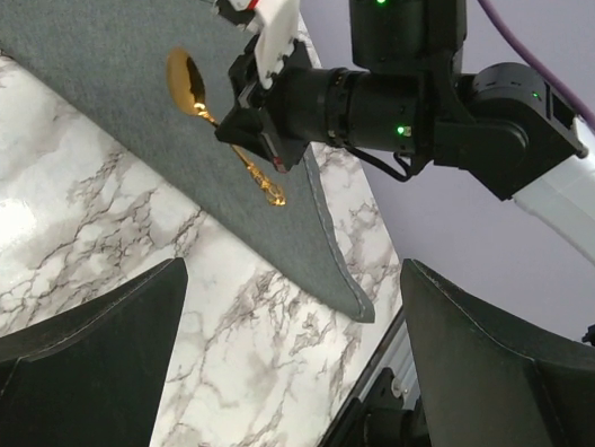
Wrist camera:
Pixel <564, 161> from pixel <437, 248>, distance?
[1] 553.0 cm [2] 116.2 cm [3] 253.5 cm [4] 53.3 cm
4
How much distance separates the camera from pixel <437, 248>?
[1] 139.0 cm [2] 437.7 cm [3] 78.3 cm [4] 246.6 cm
3
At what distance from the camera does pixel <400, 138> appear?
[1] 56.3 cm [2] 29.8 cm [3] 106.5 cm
2
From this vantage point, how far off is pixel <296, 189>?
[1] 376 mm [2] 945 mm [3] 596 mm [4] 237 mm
3
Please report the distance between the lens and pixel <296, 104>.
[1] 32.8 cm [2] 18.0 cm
1
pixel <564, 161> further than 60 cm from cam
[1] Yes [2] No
2
